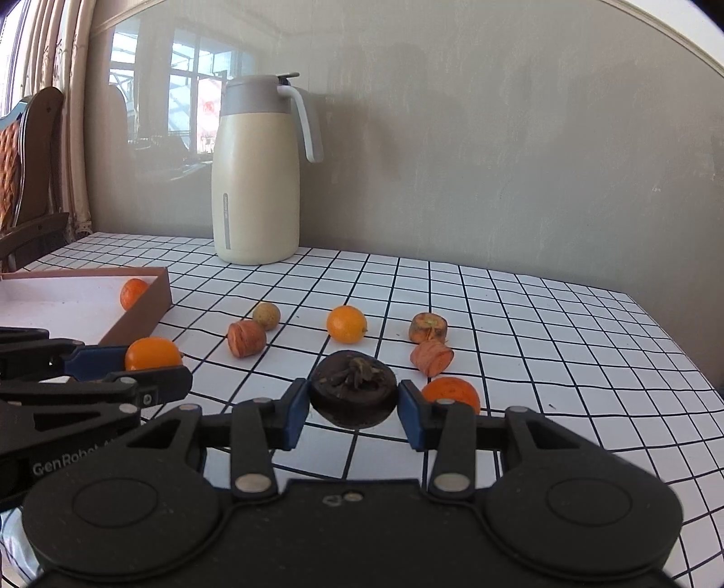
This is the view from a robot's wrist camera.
How much is the width of the tangerine at (345, 323)? Tell me briefly.
Around 1.4 inches across.
width of the dark fruit? Answer in a sentence.
My estimate is 1.5 inches.
Work out which of the dark fruit and the tangerine at (345, 323) is closer to the camera. Answer in a sentence.
The dark fruit is the nearer one.
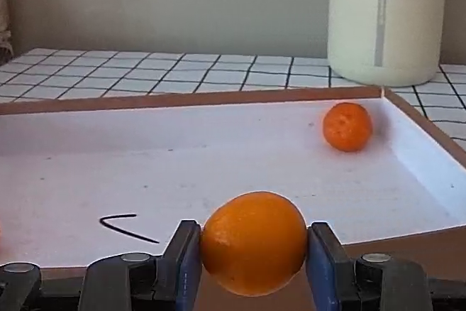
How much is the width of the smooth round orange citrus fruit at (347, 127)? Tell me briefly.
Around 1.5 inches across.
